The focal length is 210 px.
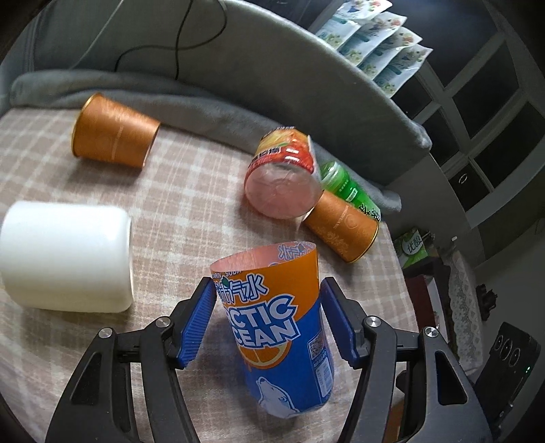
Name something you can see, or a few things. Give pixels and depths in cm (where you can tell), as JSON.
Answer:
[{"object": "orange paper cup", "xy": [114, 131], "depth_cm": 13.9}, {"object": "grey padded wall", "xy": [306, 85], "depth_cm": 25.4}, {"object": "white cup", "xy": [66, 256]}, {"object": "checked blanket", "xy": [191, 204], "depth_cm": 20.9}]

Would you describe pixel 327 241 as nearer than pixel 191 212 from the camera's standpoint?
No

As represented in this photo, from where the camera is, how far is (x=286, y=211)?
0.239 m

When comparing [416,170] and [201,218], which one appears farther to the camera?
[416,170]

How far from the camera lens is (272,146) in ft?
0.698

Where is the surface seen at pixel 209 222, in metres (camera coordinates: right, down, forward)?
(-0.060, -0.004, 0.210)

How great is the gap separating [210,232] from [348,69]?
0.299m

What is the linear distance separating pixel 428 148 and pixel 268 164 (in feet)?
1.293

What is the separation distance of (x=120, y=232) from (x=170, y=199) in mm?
106

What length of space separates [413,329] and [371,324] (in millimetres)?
344

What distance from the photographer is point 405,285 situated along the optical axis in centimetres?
33.8

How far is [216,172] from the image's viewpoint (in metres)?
0.250

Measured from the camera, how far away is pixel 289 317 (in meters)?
0.093

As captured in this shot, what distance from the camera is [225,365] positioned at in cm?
14.2

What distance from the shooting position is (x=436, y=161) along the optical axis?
1.294m

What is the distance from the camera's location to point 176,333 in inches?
2.75

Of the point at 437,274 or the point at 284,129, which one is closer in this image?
the point at 284,129

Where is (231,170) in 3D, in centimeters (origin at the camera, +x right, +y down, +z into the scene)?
(-4.9, -7.4, 26.5)
